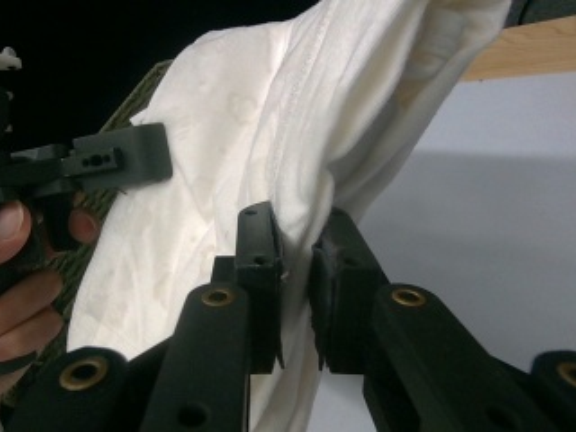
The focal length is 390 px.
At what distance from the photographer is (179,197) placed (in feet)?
0.516

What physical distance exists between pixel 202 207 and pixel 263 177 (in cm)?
4.0

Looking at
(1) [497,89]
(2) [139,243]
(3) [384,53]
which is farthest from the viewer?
(1) [497,89]

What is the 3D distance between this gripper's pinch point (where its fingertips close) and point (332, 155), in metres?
0.034

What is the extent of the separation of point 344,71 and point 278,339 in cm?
5.6

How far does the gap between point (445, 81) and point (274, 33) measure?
87 millimetres

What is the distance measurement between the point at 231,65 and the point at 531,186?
0.223 metres

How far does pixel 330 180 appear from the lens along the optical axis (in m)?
0.091

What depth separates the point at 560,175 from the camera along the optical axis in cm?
27.1

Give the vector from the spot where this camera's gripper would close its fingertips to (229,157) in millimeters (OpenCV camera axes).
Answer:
(-21, -29, 39)

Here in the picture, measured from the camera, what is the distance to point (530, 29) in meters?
0.394

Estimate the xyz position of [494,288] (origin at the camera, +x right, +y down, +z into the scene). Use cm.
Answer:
(12.4, 4.4, 25.0)

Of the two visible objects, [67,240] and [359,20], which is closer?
[359,20]

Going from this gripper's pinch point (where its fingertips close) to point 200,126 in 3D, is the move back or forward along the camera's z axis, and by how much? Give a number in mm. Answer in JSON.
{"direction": "forward", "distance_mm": 42}

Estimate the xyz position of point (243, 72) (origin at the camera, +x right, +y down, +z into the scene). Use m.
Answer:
(-0.018, -0.059, 0.159)

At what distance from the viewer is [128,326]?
15.5 centimetres

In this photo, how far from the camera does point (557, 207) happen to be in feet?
0.851

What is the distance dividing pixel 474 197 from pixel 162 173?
229mm

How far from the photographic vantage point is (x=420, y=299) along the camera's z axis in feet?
0.238

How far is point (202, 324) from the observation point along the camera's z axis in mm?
62

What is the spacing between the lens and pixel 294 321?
9.6 centimetres

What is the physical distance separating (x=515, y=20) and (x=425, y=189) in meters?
1.346

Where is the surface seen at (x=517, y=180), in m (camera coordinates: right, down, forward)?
(0.157, -0.024, 0.285)

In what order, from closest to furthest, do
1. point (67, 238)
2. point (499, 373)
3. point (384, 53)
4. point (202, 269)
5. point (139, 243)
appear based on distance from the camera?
point (499, 373) < point (384, 53) < point (202, 269) < point (139, 243) < point (67, 238)

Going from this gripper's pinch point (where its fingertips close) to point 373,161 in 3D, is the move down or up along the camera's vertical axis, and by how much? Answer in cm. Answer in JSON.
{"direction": "up", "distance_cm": 2.1}

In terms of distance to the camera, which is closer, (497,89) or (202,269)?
(202,269)

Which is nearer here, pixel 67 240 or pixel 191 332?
pixel 191 332
